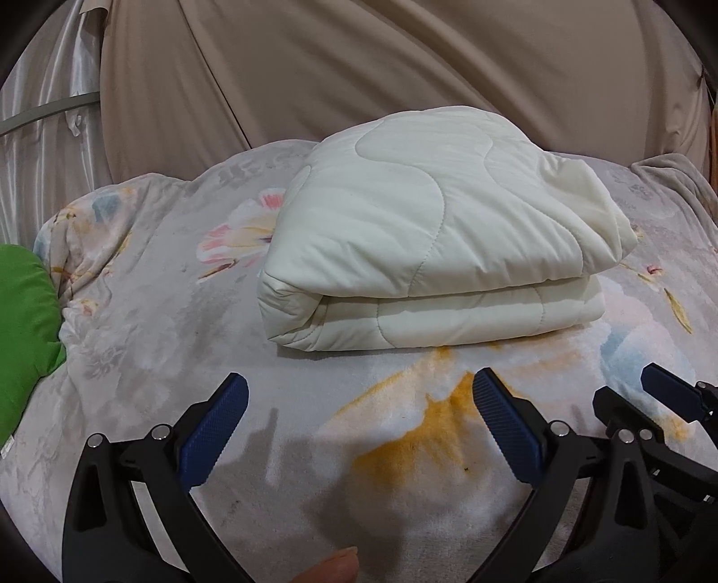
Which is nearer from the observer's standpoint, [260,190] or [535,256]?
[535,256]

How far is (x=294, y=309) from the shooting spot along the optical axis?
0.462ft

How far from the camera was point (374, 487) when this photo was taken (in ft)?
0.37

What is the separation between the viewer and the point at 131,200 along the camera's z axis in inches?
16.44

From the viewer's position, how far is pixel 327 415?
150mm

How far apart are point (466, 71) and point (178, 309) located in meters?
0.58

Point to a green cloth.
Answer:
(23,341)

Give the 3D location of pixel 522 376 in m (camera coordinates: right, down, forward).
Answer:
(0.104, 0.052, 0.146)

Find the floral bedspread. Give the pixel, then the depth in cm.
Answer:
(157, 314), 25.3 cm

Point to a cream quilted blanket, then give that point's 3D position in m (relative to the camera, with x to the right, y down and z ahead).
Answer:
(426, 233), at (0.032, -0.027, 0.123)

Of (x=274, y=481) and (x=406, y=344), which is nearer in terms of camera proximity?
(x=274, y=481)

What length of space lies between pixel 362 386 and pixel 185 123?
2.129ft

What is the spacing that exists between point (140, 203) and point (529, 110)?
0.83m

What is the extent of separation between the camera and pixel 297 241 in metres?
0.13

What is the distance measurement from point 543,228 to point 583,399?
0.11 m

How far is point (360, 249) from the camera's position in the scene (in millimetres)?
124

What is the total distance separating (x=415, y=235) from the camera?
0.12m

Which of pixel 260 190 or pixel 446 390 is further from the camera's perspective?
pixel 260 190

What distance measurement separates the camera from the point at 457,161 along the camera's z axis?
0.14 meters

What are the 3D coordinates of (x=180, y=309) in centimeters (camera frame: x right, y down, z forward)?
(-19.1, 1.8, 25.5)
